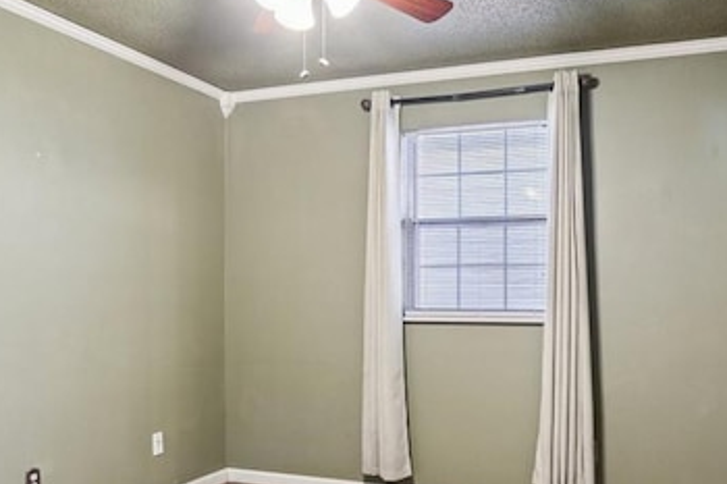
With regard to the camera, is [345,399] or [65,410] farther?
[345,399]

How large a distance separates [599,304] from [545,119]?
3.50 ft

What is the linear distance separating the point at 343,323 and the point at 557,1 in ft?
7.01

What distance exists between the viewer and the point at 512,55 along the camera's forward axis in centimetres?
368

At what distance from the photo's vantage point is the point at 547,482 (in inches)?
132

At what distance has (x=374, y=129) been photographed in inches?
156

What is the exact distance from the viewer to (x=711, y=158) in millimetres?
3342

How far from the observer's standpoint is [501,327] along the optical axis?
370 cm

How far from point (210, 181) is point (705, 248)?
294cm

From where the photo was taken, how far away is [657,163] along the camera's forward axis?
3.45m

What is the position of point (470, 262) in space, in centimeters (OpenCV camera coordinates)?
(64, 13, 388)

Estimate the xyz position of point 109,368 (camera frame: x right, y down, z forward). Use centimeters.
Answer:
(-131, 67, 352)

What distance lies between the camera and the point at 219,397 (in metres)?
4.30

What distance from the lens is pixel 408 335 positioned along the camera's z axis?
3.91 m

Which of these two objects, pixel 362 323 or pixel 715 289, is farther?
pixel 362 323

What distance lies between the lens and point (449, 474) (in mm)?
3730

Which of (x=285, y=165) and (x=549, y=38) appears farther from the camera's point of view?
(x=285, y=165)

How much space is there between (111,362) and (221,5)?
1849mm

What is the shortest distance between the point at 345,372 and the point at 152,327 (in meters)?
1.14

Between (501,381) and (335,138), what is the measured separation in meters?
1.79

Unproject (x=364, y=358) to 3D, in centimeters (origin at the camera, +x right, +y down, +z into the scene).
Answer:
(1, 70, 390)
